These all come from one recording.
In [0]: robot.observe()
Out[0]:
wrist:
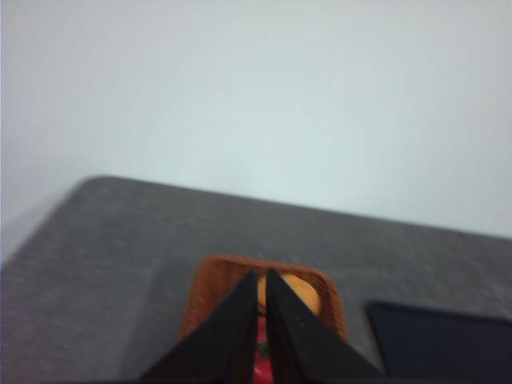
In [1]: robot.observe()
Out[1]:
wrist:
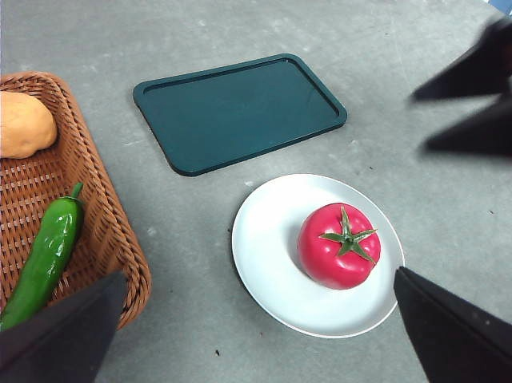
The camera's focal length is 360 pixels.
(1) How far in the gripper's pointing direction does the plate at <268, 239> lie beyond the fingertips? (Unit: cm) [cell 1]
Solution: roughly 24.2 cm
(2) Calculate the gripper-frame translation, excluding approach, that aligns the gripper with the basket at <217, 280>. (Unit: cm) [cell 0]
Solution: 6.4 cm to the left, 22.5 cm down
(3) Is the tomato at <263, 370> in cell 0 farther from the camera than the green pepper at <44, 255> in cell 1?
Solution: yes
